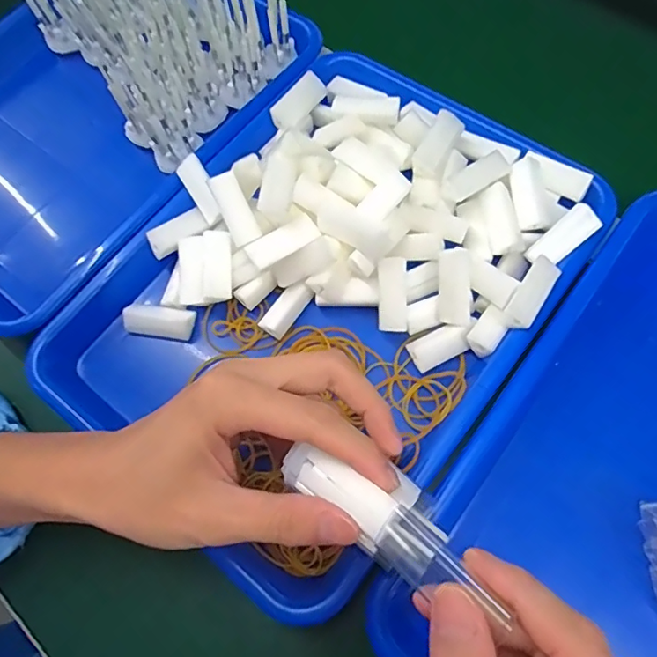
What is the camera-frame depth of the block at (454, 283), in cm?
32.6
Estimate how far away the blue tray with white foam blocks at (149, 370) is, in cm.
34.6
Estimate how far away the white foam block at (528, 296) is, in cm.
31.4
